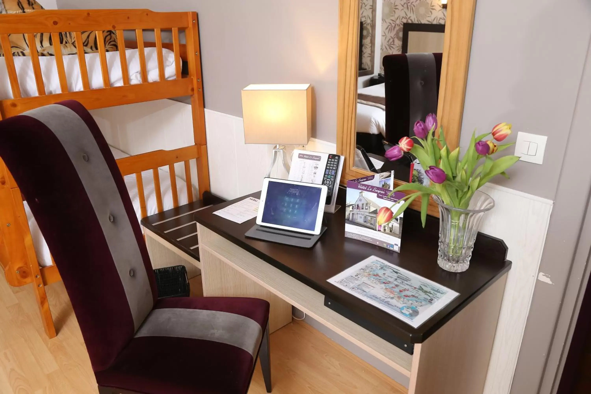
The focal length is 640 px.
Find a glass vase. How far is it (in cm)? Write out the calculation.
Pixel: (460, 231)
Edge pixels: (445, 270), (477, 190)
Size in pixels = sqrt((477 - 445)**2 + (270 - 190)**2) = 86 px
True size ~ 26.1 cm
Distance from the camera = focal length * true size / size in pixels = 640 * 26.1 / 86 = 194.2 cm
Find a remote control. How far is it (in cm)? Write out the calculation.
Pixel: (331, 175)
Edge pixels: (327, 203), (333, 154)
Size in pixels = sqrt((333 - 327)**2 + (203 - 154)**2) = 49 px
True size ~ 18.9 cm
Distance from the camera = focal length * true size / size in pixels = 640 * 18.9 / 49 = 246.9 cm
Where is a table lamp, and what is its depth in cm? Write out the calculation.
Pixel: (278, 116)
Edge pixels: (273, 84), (287, 172)
Size in pixels = sqrt((287 - 273)**2 + (172 - 84)**2) = 89 px
True size ~ 33.8 cm
Distance from the camera = focal length * true size / size in pixels = 640 * 33.8 / 89 = 243.1 cm
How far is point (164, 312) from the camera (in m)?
2.191
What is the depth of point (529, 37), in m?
1.856
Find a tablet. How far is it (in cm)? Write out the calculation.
Pixel: (292, 205)
Edge pixels: (260, 201), (323, 209)
Size in pixels = sqrt((323 - 260)**2 + (209 - 201)**2) = 64 px
True size ~ 22.4 cm
Distance from the camera = focal length * true size / size in pixels = 640 * 22.4 / 64 = 224.0 cm
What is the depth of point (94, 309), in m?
1.906
